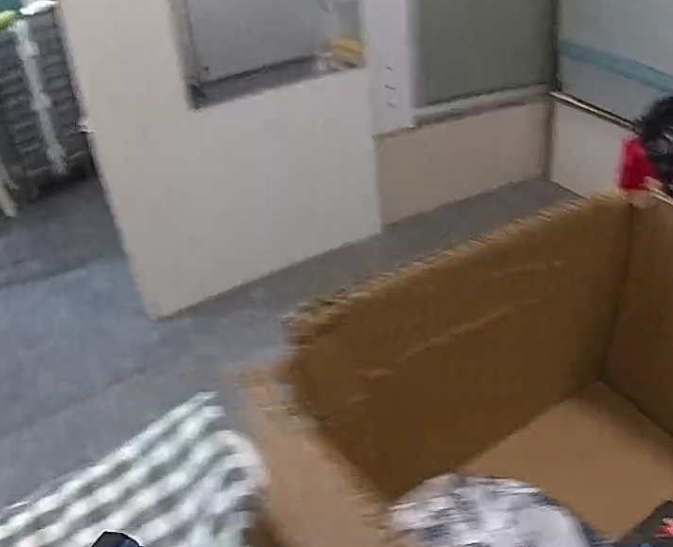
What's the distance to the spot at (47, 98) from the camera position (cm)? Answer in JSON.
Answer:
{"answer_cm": 195.0}
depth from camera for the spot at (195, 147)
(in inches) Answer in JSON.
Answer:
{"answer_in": 46.3}
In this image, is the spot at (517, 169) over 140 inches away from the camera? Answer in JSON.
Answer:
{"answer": false}
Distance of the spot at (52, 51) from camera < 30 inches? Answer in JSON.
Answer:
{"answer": false}
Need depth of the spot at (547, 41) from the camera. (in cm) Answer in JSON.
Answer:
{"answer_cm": 148.9}
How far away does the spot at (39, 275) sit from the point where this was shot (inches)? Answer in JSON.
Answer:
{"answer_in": 63.2}
